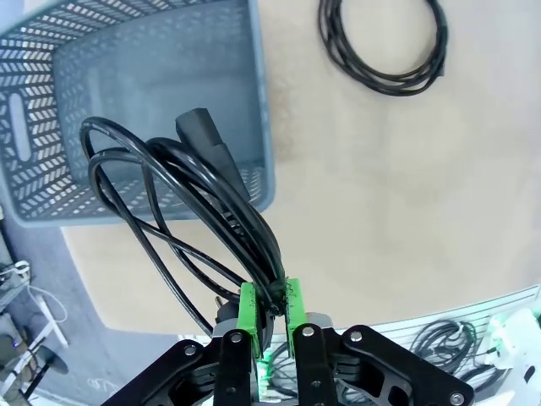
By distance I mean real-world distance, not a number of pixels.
From point x=345, y=126 to point x=379, y=56 it is 0.096 metres.
From point x=35, y=390 to point x=500, y=223 it is 3.922 metres.
From point x=501, y=249 to point x=343, y=17 it is 0.426 metres.
From the viewpoint of this photo, point x=379, y=56 is 0.310 metres away.
Point x=424, y=342 has a depth from the camera of 0.661 metres.
Point x=500, y=223 is at a depth of 0.383 metres.
Point x=35, y=390 is at a depth of 2.140 metres.
